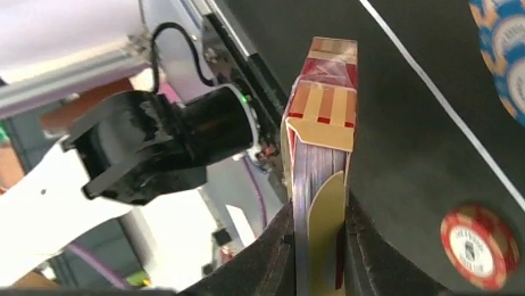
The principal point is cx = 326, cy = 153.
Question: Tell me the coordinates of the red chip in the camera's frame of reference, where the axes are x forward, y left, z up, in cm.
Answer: (20.7, -7.1, -4.2)

